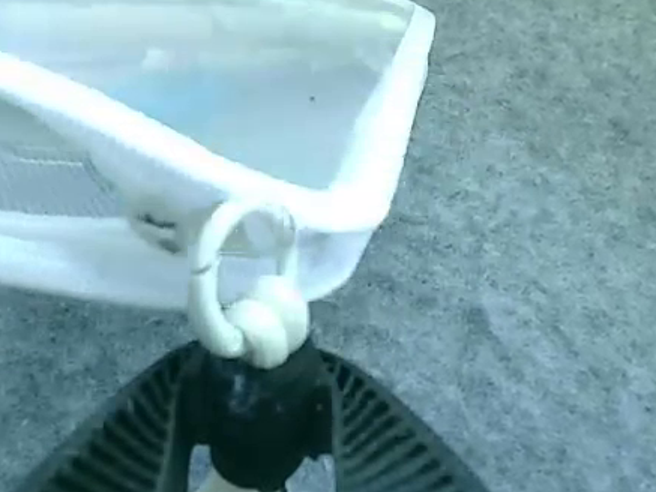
**depth from camera for the spot at (243, 425)
I need it in cm. Number only.**
10.7

**depth from camera for the spot at (569, 45)
I need it in cm. Number only.**
28.6

**depth from camera for the spot at (625, 83)
I need it in cm. Number only.**
27.6

**depth from camera for the spot at (542, 476)
I need it in cm. Number only.**
19.6

